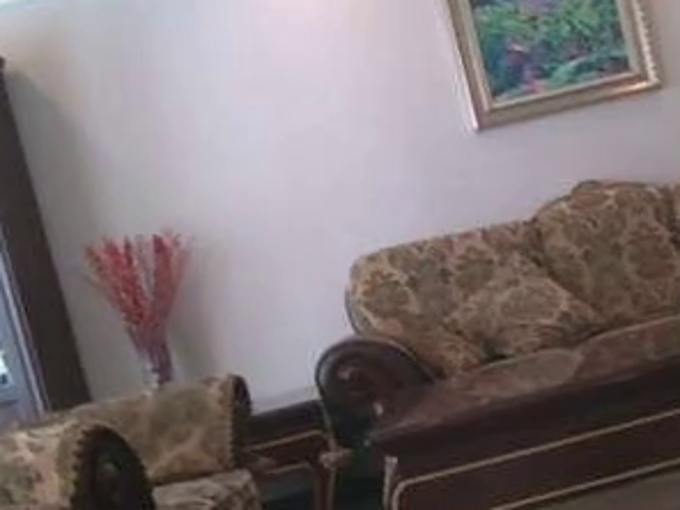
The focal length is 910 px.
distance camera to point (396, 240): 12.4 feet
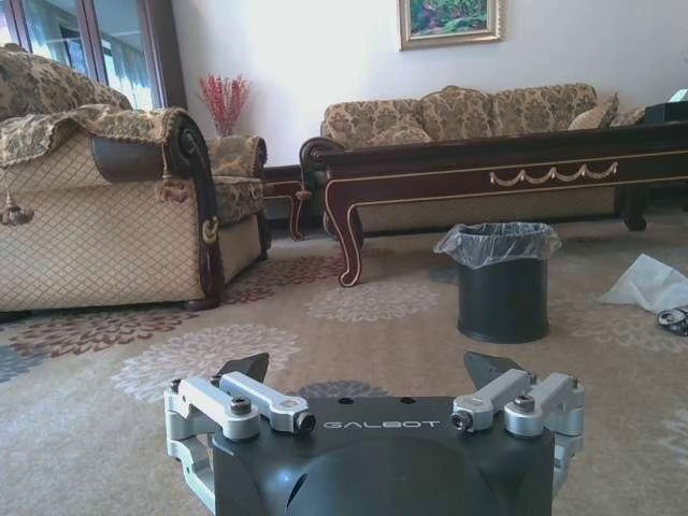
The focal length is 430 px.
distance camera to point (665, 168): 5.0 feet
